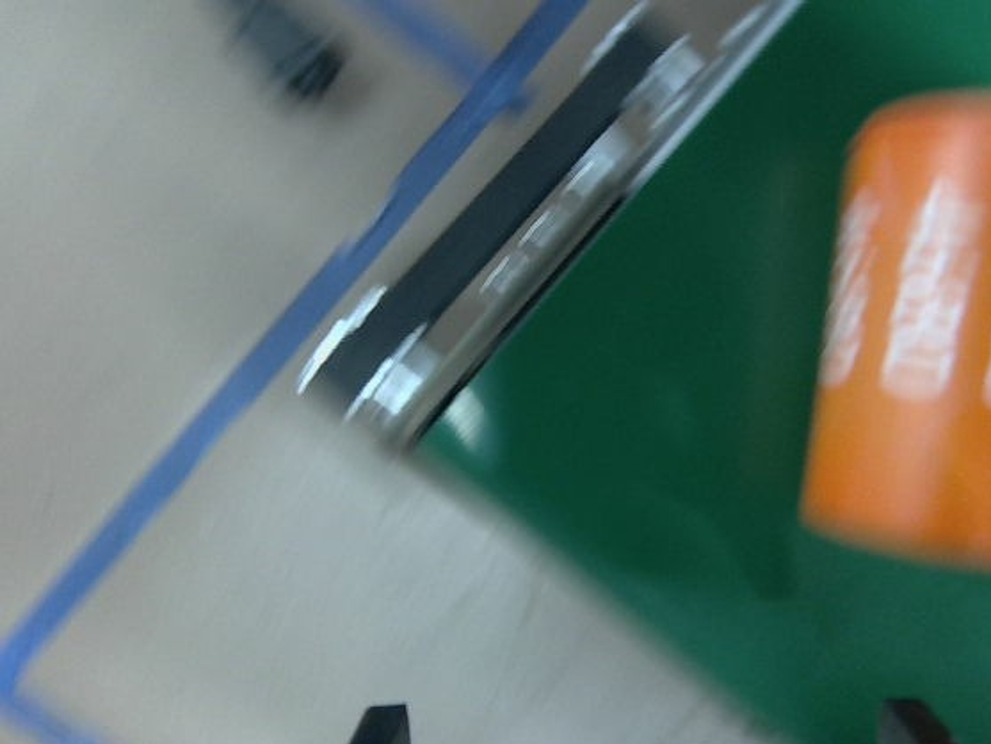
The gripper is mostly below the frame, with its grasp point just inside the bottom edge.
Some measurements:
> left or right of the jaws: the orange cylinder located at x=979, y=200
Right, no doubt.
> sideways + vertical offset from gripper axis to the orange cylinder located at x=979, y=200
The gripper should go 64 mm right and 101 mm up.
